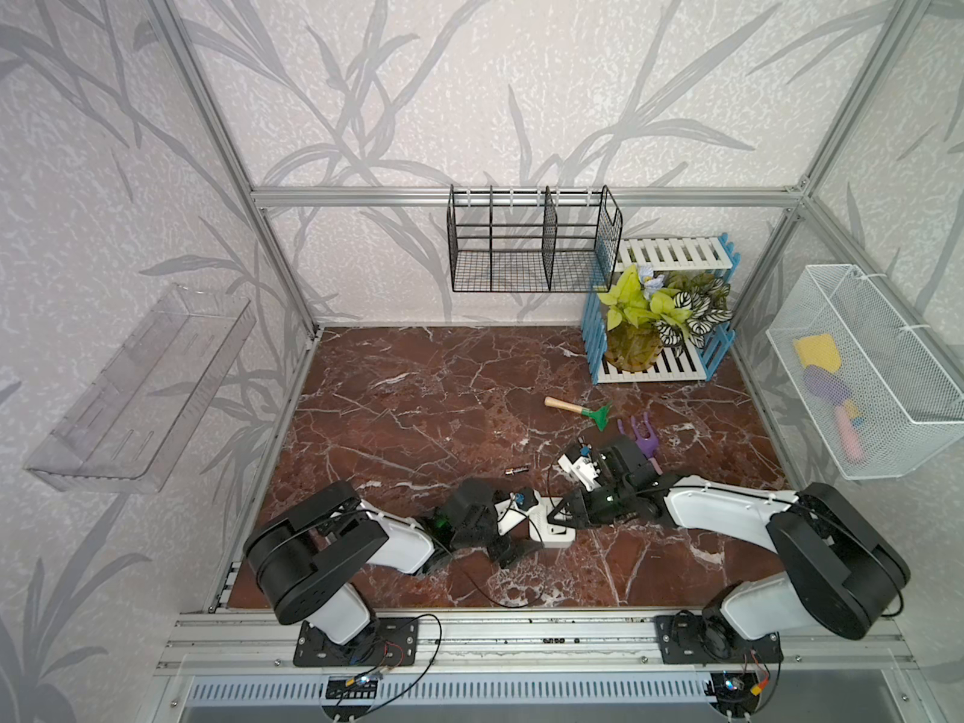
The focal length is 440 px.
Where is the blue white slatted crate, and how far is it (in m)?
(696, 359), 1.138 m
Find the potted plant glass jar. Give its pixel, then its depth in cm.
(653, 314), 91.7 cm
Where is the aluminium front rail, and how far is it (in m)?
(451, 641), 0.766 m
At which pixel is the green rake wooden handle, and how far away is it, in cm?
(599, 414), 104.4 cm
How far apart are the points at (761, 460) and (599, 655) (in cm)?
53.9
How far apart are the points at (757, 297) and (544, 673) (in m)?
1.001
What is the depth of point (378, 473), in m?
0.956
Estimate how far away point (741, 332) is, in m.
1.244
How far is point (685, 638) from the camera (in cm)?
74.8
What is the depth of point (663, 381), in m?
1.103
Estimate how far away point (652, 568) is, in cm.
83.3
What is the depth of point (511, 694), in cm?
70.6
